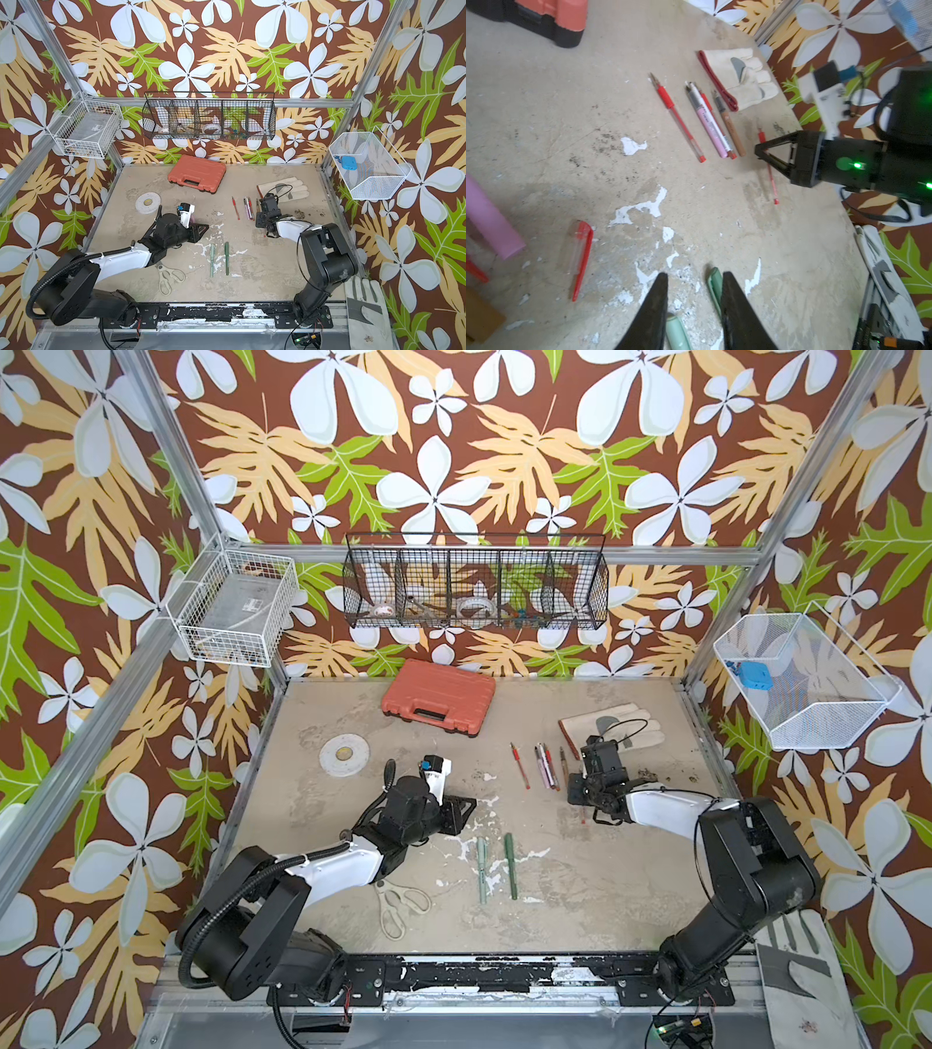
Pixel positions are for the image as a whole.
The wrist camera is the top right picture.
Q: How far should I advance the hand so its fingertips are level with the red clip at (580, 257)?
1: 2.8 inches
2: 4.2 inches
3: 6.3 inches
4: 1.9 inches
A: 4
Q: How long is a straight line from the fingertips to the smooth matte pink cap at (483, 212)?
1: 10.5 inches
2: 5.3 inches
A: 2
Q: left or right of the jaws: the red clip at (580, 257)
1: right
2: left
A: 2
